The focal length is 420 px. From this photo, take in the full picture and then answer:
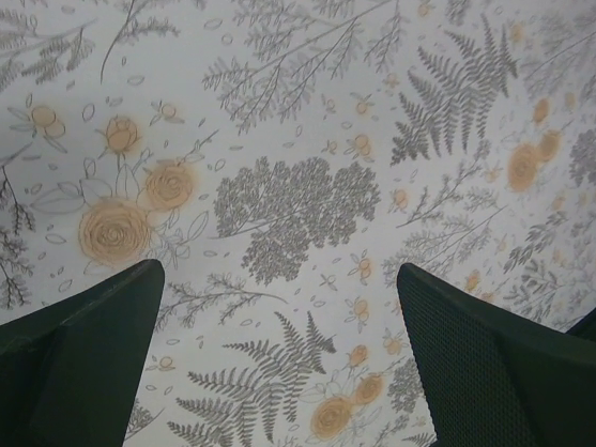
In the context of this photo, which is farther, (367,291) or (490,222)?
(490,222)

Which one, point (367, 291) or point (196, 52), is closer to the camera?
point (196, 52)

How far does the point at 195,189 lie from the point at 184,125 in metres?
0.039

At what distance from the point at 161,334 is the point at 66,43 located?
0.573ft

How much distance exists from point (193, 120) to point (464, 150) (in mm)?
235

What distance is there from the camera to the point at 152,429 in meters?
0.275

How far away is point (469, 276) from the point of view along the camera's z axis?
1.318ft

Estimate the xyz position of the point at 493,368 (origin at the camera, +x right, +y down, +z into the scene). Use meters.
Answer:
(0.038, 0.028, 0.083)

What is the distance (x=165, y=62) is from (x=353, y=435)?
33.6 cm

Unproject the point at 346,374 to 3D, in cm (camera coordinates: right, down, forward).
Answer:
(4.0, 12.6, 35.2)

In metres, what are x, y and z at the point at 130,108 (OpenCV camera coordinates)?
(-0.092, -0.063, 0.226)

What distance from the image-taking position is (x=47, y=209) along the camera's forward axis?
0.711 feet

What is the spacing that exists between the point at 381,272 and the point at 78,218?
227mm

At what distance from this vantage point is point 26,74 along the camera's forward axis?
7.84 inches

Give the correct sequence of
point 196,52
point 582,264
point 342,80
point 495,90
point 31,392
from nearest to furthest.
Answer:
point 31,392 < point 196,52 < point 342,80 < point 495,90 < point 582,264

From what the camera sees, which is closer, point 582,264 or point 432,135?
point 432,135

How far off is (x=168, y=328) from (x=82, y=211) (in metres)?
0.091

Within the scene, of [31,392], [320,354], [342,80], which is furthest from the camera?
[320,354]

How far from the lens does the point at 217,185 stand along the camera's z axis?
0.855ft

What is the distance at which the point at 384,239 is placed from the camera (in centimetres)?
33.9

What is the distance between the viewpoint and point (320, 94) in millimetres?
282

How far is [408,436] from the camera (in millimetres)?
411

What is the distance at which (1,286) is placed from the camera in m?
0.214
